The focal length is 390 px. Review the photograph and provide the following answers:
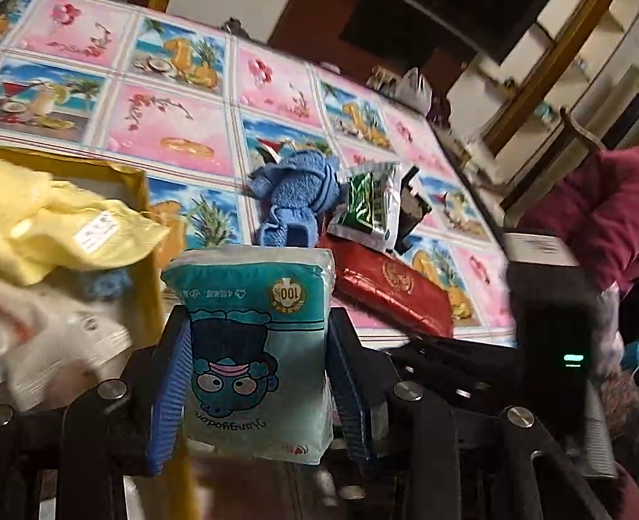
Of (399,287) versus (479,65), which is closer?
(399,287)

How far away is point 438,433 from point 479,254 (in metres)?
0.507

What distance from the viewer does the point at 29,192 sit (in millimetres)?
165

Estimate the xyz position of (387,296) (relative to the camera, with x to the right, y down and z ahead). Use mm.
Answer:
(58, 32, 328)

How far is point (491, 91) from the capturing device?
206.2 cm

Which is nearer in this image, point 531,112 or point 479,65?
point 479,65

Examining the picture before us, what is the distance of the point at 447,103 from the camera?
6.363ft

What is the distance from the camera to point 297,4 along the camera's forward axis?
137.0cm

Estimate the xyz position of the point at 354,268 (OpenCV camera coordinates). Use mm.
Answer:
(30, 7, 328)

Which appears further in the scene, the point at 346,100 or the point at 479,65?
the point at 479,65

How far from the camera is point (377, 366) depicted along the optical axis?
9.4 centimetres

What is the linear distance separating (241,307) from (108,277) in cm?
12.4

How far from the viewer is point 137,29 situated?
39.6 centimetres

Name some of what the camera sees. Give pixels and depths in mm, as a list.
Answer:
- yellow box (137,187): 236 mm
- teal tissue pack (256,357): 116 mm

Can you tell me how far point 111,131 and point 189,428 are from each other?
286mm

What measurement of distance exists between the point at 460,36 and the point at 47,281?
1.932 meters

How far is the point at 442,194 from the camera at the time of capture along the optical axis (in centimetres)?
58.6

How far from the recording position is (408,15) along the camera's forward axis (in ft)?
5.004
